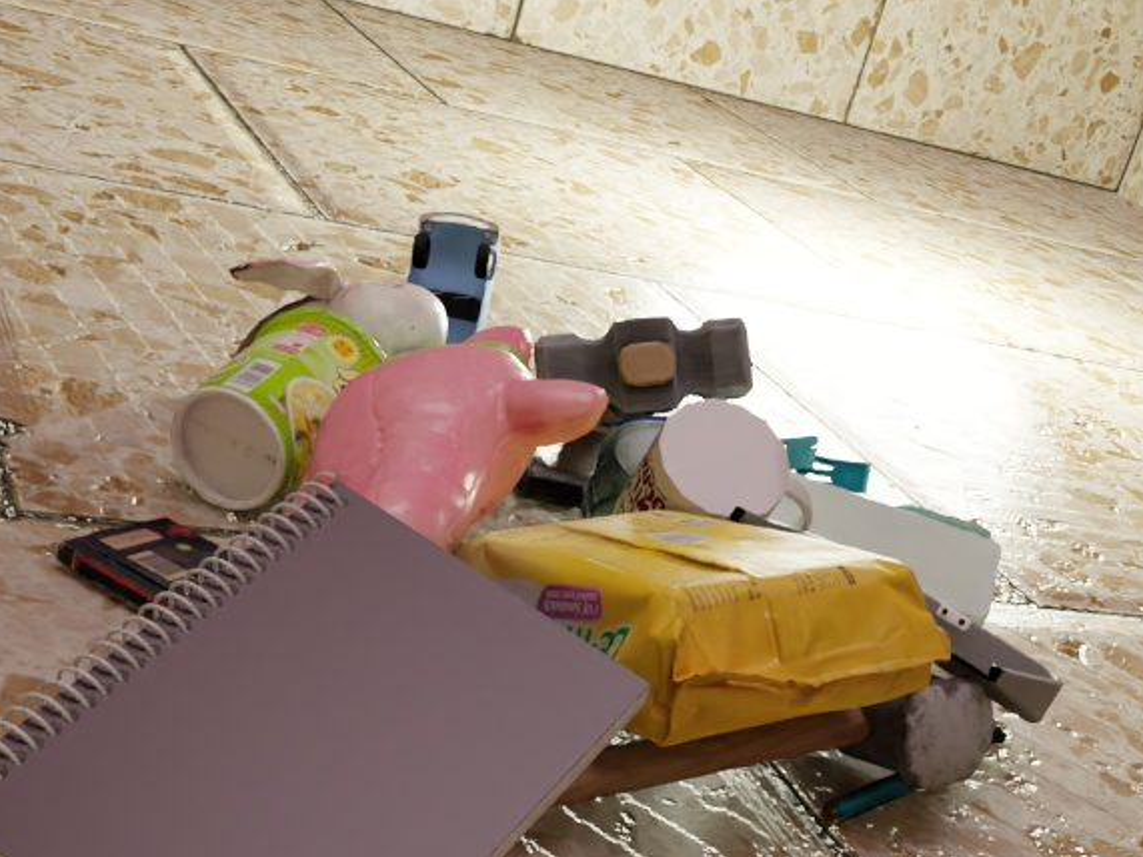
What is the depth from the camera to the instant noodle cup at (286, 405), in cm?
102.4
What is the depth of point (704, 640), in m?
0.832
